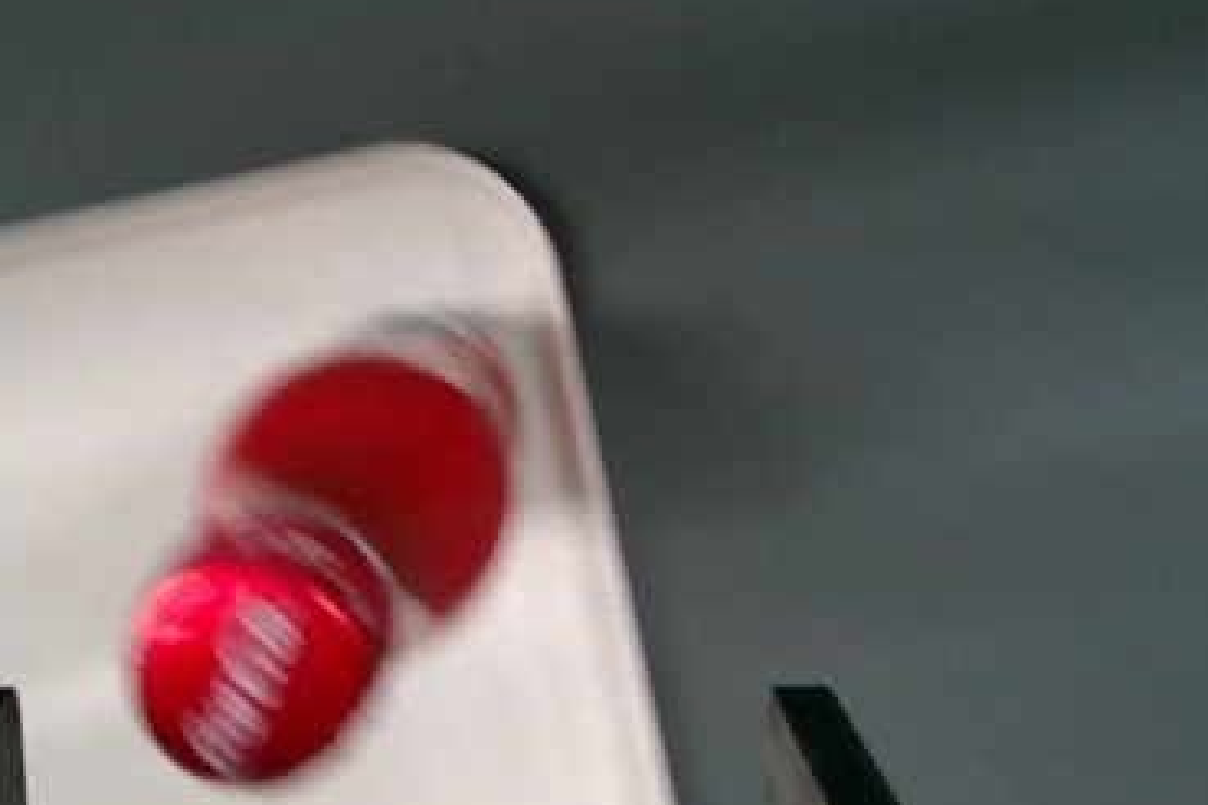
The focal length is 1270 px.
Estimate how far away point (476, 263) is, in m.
0.306
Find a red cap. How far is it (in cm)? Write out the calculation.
Location: (260, 639)
Edge pixels: (167, 747), (355, 541)
Size in the image = √((355 − 167)² + (747 − 541)²) = 279 px
Actual size ≈ 3.7 cm
Distance = focal length × actual size / size in the image = 1270 × 3.7 / 279 = 16.8 cm
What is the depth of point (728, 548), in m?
0.308
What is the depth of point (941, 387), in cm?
30.4
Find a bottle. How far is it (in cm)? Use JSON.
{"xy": [355, 499], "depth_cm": 19.9}
